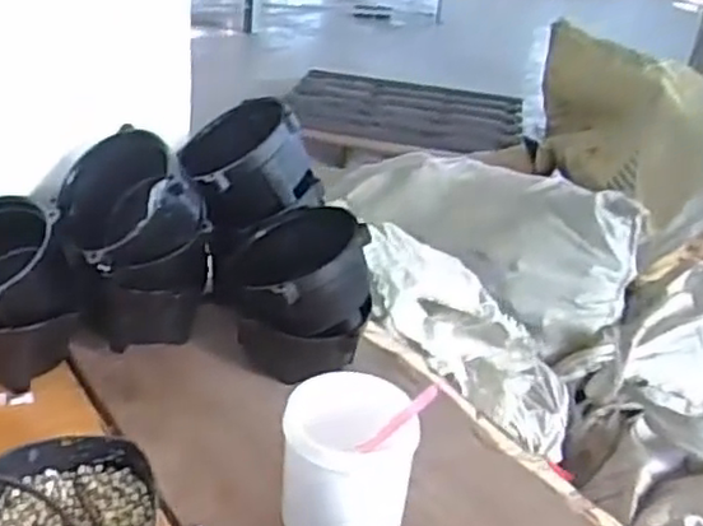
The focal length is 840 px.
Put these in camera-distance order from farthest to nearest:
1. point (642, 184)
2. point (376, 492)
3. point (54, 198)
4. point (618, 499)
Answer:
point (642, 184), point (618, 499), point (54, 198), point (376, 492)

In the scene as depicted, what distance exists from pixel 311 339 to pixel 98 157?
10.36 inches

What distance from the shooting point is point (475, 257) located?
1749 millimetres

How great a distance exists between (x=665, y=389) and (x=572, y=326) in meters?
0.235

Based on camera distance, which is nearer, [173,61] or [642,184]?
[173,61]

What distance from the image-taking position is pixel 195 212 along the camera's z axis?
2.500 ft

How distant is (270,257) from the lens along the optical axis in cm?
82.7

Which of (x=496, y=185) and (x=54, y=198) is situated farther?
(x=496, y=185)

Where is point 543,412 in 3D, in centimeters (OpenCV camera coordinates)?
(34.9, 27.2, 154.6)

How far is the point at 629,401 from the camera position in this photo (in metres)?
1.665

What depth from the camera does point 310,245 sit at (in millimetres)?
821

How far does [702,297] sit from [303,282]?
4.722 feet

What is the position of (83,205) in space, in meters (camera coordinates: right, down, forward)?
(-0.253, -0.054, 0.784)

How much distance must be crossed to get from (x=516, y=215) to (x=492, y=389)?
0.763m

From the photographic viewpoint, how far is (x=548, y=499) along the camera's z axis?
70.2 cm

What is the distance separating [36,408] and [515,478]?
424 millimetres

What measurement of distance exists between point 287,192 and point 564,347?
3.603 ft

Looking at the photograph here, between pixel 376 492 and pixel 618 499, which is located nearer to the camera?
pixel 376 492

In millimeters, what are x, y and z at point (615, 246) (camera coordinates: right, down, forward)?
(538, -33, 1747)

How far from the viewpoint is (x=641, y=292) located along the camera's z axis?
6.800 feet

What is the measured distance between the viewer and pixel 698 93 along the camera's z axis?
207.3 centimetres

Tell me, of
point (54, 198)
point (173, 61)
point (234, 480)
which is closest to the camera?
point (234, 480)

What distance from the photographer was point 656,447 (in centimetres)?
169.7
